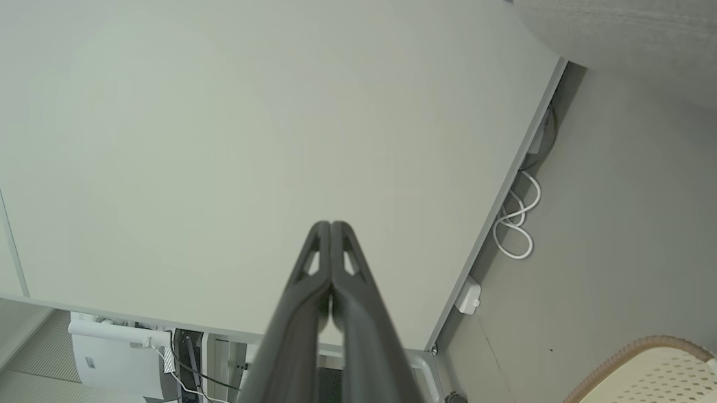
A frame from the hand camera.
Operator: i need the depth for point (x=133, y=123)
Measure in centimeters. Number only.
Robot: 67.0
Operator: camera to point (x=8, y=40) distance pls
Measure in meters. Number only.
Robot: 0.578
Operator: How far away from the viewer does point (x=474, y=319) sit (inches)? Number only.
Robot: 38.0
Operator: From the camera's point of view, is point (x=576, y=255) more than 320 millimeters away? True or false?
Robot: True.
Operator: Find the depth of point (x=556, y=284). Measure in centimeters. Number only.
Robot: 69.6
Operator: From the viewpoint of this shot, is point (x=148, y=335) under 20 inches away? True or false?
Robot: False.
